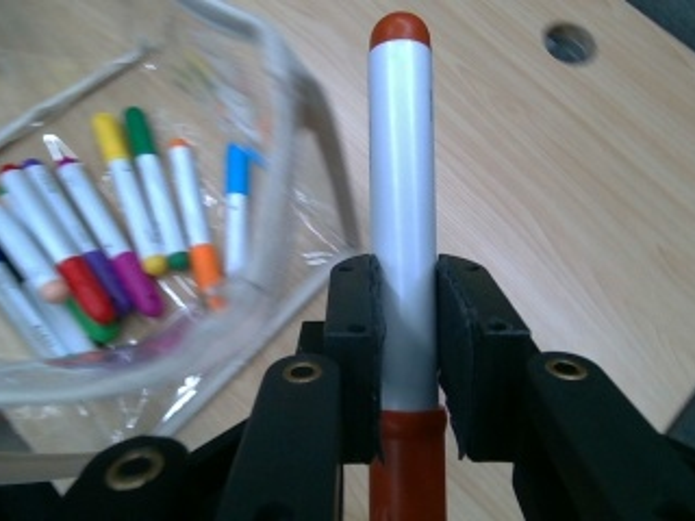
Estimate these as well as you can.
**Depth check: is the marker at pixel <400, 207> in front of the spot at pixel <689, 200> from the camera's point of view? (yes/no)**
yes

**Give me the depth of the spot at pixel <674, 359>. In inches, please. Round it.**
13

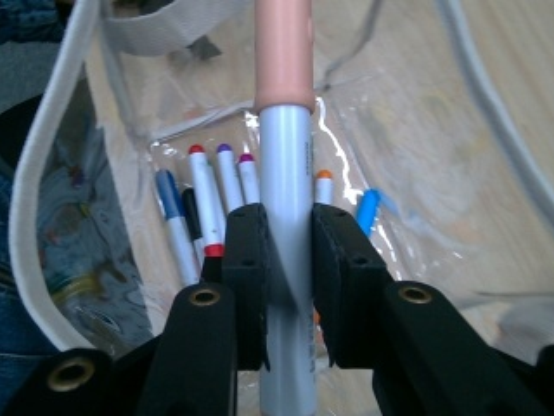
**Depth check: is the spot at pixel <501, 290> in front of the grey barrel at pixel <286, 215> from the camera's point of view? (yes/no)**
no

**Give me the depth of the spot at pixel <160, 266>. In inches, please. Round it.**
12

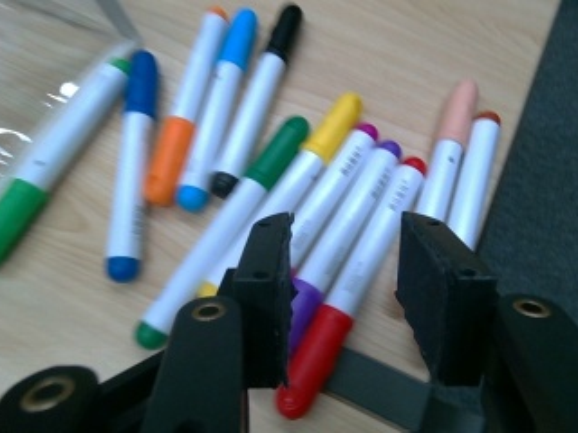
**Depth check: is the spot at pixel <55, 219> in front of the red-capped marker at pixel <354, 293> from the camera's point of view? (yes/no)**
no

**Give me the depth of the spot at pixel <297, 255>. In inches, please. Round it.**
7

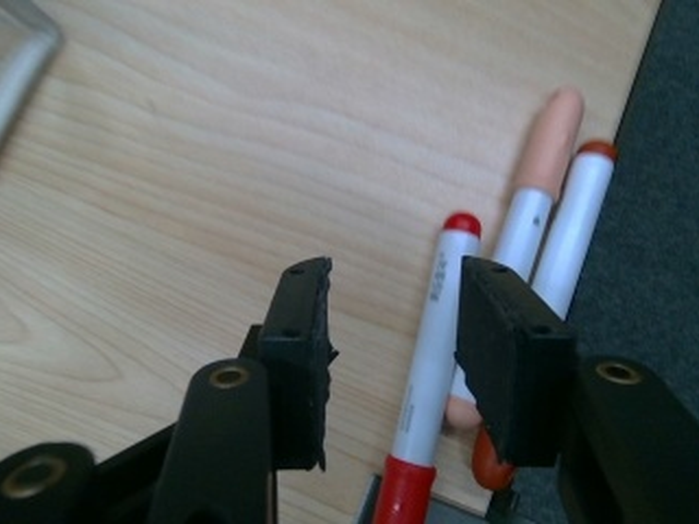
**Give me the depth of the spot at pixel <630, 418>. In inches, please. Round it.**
2

